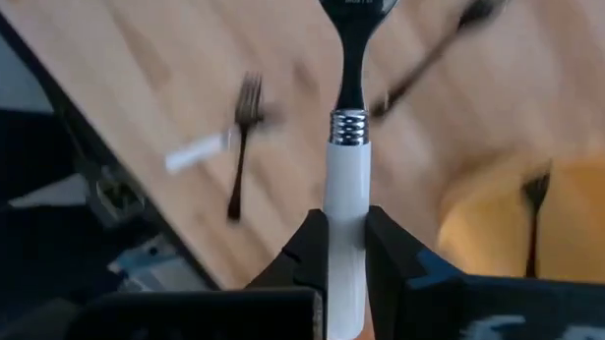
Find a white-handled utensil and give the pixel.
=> x=345, y=190
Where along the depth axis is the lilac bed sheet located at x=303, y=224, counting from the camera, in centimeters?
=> No lilac bed sheet in view, so I can't say.
